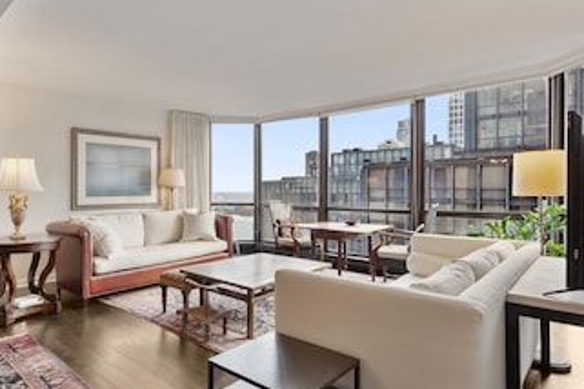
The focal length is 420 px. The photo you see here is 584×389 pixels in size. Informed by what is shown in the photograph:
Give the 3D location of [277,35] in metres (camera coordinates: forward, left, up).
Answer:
(3.27, 0.16, 1.25)

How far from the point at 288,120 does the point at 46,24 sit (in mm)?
4272

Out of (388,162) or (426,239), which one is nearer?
(426,239)

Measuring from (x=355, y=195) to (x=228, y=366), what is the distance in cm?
483

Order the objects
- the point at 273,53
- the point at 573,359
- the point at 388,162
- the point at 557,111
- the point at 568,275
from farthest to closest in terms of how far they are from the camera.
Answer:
the point at 388,162 → the point at 557,111 → the point at 273,53 → the point at 573,359 → the point at 568,275

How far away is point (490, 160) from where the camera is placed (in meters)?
5.20

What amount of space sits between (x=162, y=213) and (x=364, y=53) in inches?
123

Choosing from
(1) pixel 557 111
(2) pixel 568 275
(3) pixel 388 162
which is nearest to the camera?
(2) pixel 568 275

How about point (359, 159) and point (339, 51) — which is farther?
point (359, 159)

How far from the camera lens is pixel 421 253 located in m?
3.73

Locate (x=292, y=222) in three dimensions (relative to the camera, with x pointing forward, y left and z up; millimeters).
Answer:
(6420, 94, -429)

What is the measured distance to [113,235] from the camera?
4.19 m

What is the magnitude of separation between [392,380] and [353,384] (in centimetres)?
18

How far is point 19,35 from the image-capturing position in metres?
2.92

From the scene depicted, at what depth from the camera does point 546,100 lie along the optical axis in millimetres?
4673

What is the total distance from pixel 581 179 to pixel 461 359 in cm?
85

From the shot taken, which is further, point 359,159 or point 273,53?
point 359,159

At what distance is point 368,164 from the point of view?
6.09 metres

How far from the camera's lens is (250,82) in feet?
15.3

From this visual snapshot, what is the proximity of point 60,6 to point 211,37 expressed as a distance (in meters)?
1.11

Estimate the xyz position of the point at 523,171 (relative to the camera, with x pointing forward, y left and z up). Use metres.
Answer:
(3.10, -1.52, 0.16)

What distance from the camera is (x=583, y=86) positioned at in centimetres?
420

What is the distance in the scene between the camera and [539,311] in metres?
1.80
